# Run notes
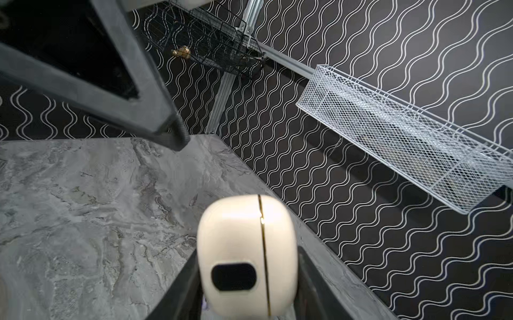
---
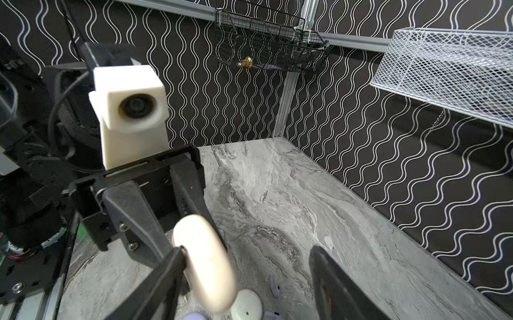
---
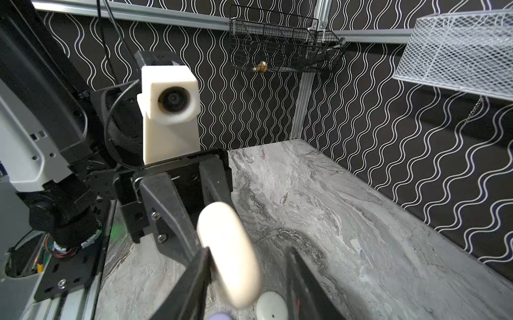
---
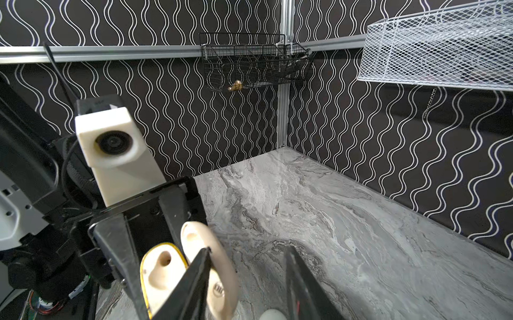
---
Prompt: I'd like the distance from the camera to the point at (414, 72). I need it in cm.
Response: 33.9 centimetres

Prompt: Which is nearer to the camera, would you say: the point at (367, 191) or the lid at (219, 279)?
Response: the lid at (219, 279)

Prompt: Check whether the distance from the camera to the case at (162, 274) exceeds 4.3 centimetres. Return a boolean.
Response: true

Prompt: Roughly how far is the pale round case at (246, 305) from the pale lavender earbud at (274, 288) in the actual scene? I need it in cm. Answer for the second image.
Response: 6.4 centimetres

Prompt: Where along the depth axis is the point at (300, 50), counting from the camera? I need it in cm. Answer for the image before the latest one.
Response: 69.1 centimetres

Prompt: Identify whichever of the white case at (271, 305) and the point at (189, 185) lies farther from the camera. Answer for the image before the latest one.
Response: the white case at (271, 305)

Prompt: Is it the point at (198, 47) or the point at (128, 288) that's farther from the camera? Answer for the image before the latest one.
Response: the point at (198, 47)

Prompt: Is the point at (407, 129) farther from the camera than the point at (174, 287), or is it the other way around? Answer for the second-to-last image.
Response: the point at (407, 129)

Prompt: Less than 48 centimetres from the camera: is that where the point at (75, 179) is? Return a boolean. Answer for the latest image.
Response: true

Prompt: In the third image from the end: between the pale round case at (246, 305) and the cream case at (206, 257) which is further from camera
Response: the pale round case

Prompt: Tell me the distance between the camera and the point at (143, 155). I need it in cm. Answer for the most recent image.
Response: 14.9 centimetres

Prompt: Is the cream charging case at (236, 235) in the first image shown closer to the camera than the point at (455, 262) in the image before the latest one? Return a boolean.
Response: true

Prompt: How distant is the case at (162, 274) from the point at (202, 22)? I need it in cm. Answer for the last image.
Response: 66.0 centimetres

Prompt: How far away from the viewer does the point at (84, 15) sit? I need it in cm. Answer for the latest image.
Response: 43.1 centimetres

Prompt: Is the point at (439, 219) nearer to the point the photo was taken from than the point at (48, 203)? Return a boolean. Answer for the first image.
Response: false

